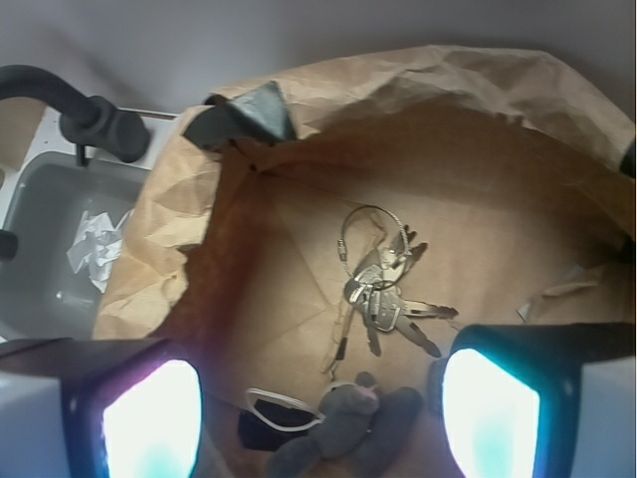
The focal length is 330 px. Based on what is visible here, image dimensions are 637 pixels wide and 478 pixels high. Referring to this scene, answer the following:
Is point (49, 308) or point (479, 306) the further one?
point (49, 308)

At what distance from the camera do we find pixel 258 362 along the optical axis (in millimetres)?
209

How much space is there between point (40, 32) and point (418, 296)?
30.7cm

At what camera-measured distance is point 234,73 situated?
0.197m

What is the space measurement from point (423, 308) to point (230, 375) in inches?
5.09

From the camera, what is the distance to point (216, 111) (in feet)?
0.380

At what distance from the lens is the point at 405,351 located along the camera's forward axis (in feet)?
0.642

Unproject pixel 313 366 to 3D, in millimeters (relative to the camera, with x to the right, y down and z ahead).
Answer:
(6, 76, 202)

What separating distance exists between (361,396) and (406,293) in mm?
75

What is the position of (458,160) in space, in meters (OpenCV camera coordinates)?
(0.091, -0.048, 0.188)

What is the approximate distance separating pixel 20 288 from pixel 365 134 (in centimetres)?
36.3

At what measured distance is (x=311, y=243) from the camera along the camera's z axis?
0.711 feet

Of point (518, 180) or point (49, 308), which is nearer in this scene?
point (518, 180)

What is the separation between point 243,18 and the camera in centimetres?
15.6

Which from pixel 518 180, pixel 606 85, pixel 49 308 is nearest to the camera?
pixel 606 85

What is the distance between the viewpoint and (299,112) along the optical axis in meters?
0.121

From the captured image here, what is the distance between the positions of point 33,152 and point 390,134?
359mm

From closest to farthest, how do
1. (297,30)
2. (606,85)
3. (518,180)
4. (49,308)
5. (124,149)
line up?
(606,85)
(297,30)
(518,180)
(124,149)
(49,308)

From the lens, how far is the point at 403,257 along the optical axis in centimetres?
20.5

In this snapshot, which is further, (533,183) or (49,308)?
(49,308)

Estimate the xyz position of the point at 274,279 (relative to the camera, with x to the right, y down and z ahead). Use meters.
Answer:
(-0.019, 0.023, 0.217)

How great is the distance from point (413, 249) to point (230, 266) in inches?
4.73

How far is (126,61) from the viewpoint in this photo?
216 millimetres
